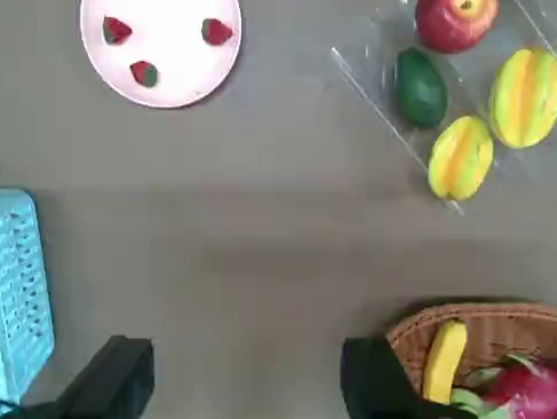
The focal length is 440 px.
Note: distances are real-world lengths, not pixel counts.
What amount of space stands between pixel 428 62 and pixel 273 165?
0.233 meters

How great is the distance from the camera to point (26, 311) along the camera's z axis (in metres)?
0.569

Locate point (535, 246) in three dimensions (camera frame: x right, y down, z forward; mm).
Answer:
(377, 55, 645)

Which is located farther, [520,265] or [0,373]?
[520,265]

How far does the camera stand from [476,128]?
52.4 cm

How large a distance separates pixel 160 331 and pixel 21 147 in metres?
0.325

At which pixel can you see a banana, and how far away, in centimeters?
[442,361], 62.4 centimeters

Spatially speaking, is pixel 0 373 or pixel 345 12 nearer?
pixel 0 373

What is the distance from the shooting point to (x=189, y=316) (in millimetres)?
658

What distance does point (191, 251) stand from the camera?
2.079 feet

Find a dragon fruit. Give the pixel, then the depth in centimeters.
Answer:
(533,393), 60.2 centimeters

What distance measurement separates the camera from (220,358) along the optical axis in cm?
67.5

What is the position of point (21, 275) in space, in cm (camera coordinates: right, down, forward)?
(-32.6, 8.3, 55.8)

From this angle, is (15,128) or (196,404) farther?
(196,404)

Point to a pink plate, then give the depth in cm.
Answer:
(161, 23), 55.7 cm

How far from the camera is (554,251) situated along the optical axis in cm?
64.7

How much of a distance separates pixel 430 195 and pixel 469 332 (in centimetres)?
21.6

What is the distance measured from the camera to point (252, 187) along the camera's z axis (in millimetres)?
614

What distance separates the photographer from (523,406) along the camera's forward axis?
0.601 metres

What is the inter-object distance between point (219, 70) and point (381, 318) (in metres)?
0.426

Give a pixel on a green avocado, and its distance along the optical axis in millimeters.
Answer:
[420,87], 508 millimeters

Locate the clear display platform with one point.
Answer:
[367, 74]

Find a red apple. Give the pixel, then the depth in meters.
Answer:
(456, 8), 0.416 meters
